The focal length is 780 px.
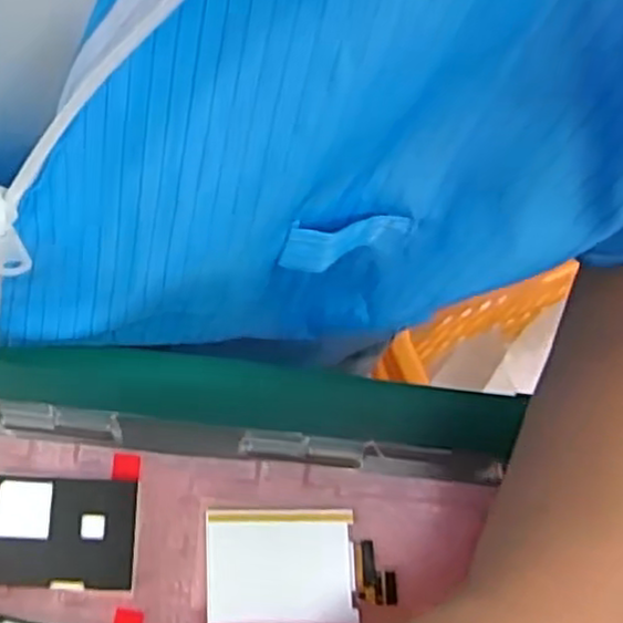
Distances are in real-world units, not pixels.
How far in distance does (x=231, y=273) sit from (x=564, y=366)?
114 millimetres

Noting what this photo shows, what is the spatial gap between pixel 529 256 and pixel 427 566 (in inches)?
3.88

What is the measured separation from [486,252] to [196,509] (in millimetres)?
119

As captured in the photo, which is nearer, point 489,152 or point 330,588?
point 489,152

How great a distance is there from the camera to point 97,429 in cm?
25.1

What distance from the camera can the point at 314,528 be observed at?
0.343 m

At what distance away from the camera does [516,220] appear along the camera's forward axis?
9.44 inches

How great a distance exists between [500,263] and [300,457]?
0.085 m

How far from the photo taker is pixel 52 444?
0.244 metres

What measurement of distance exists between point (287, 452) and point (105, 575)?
2.81 inches

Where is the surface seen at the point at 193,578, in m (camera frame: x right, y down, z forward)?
(-0.038, 0.086, 0.240)

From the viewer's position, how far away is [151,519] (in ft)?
0.811

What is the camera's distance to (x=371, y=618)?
9.40 inches

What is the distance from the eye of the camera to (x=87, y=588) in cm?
22.7

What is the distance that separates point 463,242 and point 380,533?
0.307ft

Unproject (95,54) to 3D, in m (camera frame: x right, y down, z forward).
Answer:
(-0.047, -0.055, 0.169)

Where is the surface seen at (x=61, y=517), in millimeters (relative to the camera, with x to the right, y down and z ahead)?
(-79, 66, 233)

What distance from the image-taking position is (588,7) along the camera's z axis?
198mm

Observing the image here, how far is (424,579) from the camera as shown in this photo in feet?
0.805
